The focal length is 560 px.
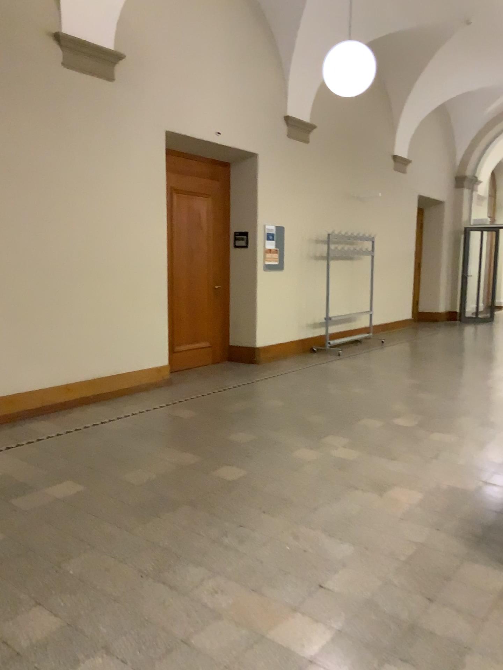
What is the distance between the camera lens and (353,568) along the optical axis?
242cm

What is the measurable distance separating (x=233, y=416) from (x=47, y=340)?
1768 millimetres

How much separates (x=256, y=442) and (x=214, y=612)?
1.97m

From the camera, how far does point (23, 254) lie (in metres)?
4.70

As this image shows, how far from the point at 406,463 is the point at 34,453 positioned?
2.51m

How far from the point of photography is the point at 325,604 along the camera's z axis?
7.13 feet

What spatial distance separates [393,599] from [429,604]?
14 centimetres

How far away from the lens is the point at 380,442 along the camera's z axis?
4.06 metres

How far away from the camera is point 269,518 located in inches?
114

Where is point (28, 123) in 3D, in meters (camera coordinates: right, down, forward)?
(-1.85, -1.71, 4.63)

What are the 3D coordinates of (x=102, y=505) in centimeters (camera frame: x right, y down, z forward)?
(-80, 96, 301)

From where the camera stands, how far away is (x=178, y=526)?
2.79 meters

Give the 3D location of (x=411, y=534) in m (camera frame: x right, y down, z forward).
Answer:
(0.79, 1.01, 2.73)

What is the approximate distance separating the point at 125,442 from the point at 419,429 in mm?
2247

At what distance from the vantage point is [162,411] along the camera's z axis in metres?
4.88

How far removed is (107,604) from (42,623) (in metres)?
0.24

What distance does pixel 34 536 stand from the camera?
2670 mm

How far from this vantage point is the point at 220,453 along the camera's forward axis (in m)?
3.84
